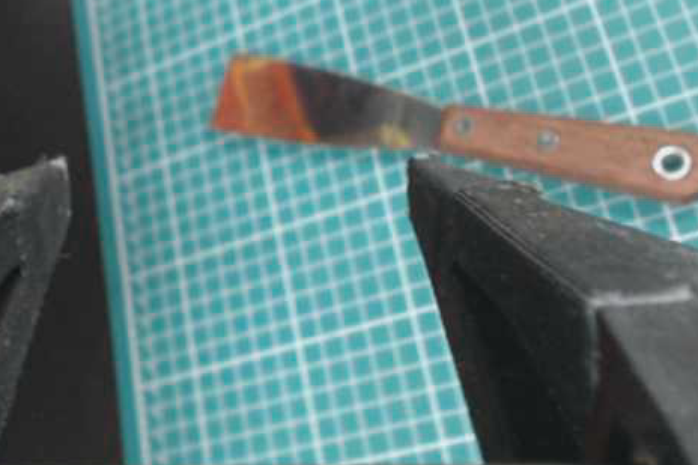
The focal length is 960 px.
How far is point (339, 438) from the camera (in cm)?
37.2
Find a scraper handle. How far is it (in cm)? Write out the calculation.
Position in the image: (655, 163)
Edges: (577, 181), (586, 120)
Span in the image = sqrt((586 - 577)^2 + (181 - 120)^2) = 62 px
Real span: about 2.2 cm
Distance from the camera = focal length * real span / span in the image = 960 * 2.2 / 62 = 34.1 cm
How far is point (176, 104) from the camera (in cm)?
45.4
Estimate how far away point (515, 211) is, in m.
0.114
